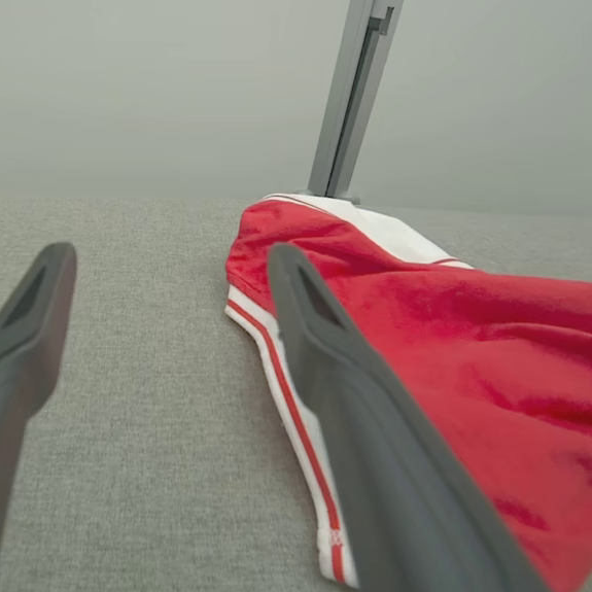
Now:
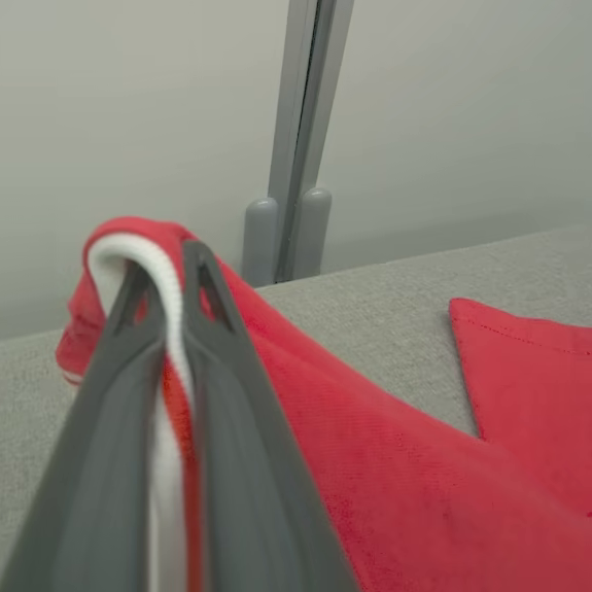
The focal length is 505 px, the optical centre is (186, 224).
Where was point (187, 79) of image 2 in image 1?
[258, 78]
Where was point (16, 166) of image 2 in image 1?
[123, 119]
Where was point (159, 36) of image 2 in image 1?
[244, 42]
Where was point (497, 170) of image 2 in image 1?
[503, 210]
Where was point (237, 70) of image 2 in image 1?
[296, 78]
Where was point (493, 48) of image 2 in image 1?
[500, 101]
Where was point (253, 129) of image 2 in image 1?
[301, 128]
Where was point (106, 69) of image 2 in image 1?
[203, 59]
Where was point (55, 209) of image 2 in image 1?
[141, 161]
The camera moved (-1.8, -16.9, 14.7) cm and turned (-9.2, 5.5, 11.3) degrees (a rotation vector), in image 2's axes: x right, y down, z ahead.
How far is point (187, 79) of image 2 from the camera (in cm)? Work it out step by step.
Same point in image 1: (258, 78)
Lens distortion: small
With the camera's turn undone = (258, 78) rotated by (9.2, -5.5, -11.3) degrees = (172, -21)
Disparity in y = -21 - 79 = -100 px
Pixels from centre = -21 - 224 = -245 px
Depth = (focal length × move down - pixels from centre × move ahead) / disparity = (505 × (-16.9) - (-245) × 14.7) / (-100) = (-8534.5 - (-3601.5)) / (-100) = -4933 / (-100) = 49.3 cm
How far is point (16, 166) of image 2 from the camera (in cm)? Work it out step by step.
Same point in image 1: (123, 119)
Lens distortion: small
With the camera's turn undone = (123, 119) rotated by (9.2, -5.5, -11.3) degrees = (40, 49)
Disparity in y = 49 - 166 = -117 px
Pixels from centre = 49 - 224 = -175 px
Depth = (focal length × move down - pixels from centre × move ahead) / disparity = (505 × (-16.9) - (-175) × 14.7) / (-117) = (-8534.5 - (-2572.5)) / (-117) = -5962 / (-117) = 51.0 cm
